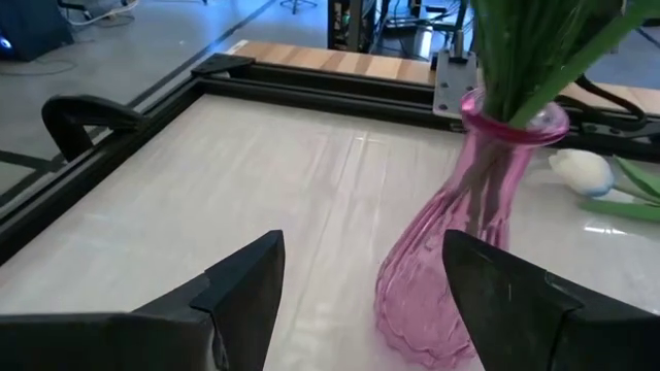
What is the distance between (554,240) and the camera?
0.250 m

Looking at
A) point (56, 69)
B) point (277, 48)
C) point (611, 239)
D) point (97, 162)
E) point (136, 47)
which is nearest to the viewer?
point (611, 239)

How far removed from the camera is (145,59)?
2419 mm

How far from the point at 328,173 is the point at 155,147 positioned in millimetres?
174

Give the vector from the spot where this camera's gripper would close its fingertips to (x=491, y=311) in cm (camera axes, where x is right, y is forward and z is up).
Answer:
(2.8, -3.0, -1.0)

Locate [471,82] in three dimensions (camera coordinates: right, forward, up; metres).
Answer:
(0.154, 0.369, 0.118)

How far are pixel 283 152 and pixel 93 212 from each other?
0.541 ft

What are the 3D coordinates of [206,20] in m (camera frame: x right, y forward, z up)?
(-1.173, 3.086, 1.578)

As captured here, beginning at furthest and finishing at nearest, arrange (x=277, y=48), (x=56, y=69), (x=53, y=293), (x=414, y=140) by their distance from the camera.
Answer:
1. (x=56, y=69)
2. (x=277, y=48)
3. (x=414, y=140)
4. (x=53, y=293)

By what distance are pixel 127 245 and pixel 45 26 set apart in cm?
324.8

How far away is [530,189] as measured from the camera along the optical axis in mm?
293

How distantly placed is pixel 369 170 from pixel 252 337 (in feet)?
0.795

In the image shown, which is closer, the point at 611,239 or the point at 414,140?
the point at 611,239

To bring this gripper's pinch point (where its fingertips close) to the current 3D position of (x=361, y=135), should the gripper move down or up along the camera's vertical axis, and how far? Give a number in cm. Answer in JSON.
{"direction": "up", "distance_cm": 7.5}

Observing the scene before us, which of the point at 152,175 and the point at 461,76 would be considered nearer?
the point at 152,175

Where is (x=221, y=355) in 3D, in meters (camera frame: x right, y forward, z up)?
(-0.021, 0.062, -0.031)

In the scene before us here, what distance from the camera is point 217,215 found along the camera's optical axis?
0.263m

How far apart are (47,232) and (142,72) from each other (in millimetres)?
2426

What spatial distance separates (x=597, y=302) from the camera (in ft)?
0.199

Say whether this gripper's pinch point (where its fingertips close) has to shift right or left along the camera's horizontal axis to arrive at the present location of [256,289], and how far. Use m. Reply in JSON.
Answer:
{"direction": "left", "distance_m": 0.028}

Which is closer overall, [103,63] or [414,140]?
[414,140]

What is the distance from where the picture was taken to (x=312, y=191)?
287mm

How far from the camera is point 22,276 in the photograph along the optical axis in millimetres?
220

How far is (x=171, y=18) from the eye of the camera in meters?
3.133

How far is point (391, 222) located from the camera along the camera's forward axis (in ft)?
0.860

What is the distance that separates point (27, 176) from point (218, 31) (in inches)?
77.09

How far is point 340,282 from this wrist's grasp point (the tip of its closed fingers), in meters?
0.120
